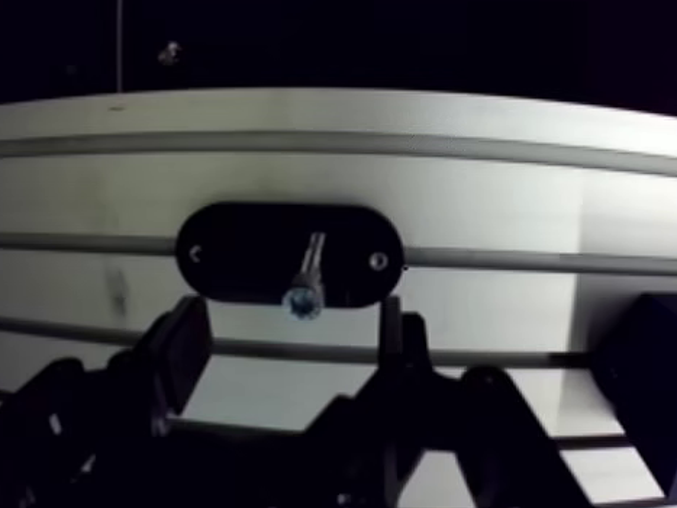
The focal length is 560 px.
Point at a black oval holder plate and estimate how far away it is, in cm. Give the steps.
Pixel: (242, 240)
Edge pixels: (175, 252), (403, 258)
Size in the image = √((403 - 175)² + (258 - 252)²) = 228 px
Actual size ≈ 10.3 cm
Depth = focal length × actual size / size in the image = 560 × 10.3 / 228 = 25.3 cm
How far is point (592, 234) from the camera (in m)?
0.248
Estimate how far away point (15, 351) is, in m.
0.269
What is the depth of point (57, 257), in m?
0.254
